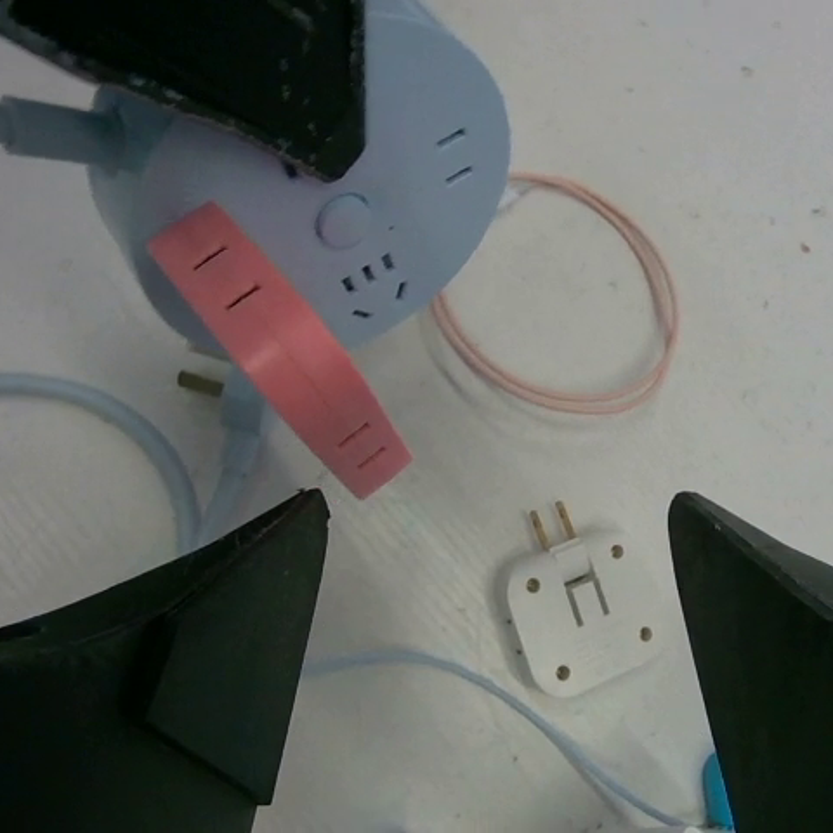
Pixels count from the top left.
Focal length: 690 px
Which way, and how far, should the hand shift sideways to be centered on the pink charger located at (268, 328)?
(A) right 1.7 inches (B) left 1.7 inches
B
remaining end effector advance to the pink charger located at (268, 328) (inches)?
0.5 inches
Lateral shift needed to align the end effector with the white adapter located at (580, 597)?
(A) left 1.3 inches (B) right 1.3 inches
B
Is the white adapter located at (580, 597) still farther away than 3.5 inches along the line the tool tip is pointing?
(A) No (B) Yes
A
